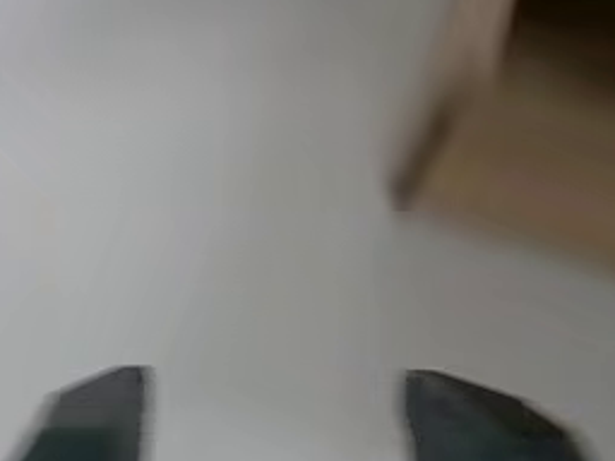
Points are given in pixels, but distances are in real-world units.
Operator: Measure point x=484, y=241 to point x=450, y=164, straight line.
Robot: 2.7 centimeters
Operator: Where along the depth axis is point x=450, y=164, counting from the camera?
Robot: About 15.9 centimeters from the camera.
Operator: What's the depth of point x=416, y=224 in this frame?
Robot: It's 18.2 centimeters away.
